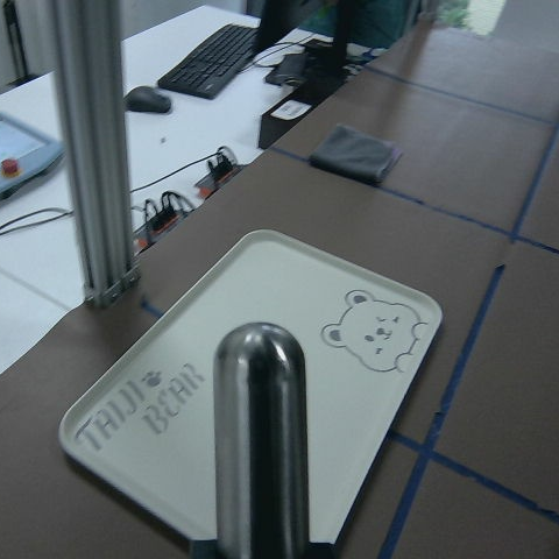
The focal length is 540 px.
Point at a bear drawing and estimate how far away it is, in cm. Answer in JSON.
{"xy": [379, 331], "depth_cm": 61.9}
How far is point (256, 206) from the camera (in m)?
0.790
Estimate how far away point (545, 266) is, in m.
0.716
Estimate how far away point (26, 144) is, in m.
1.024
